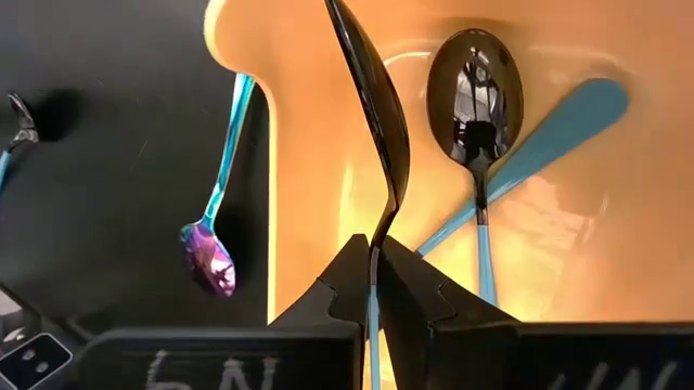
[request] Estimate the true distance between pixel (191, 105) and pixel (185, 35).
[reply] approx. 3.8 centimetres
[request] What's the range from the camera to pixel (410, 101)?
[reply] approx. 15.3 centimetres
[request] Which is further into the scene, pixel (185, 35) or pixel (127, 230)?
[reply] pixel (127, 230)
[request] how much further back is pixel (169, 203) compared to pixel (191, 105)
[reply] approx. 3.3 centimetres
[request] Find which of pixel (178, 346) and pixel (202, 303) lies farther from the camera.
[reply] pixel (202, 303)
[request] Between pixel (410, 101) and pixel (169, 203), how far is it?
[reply] approx. 17.4 centimetres
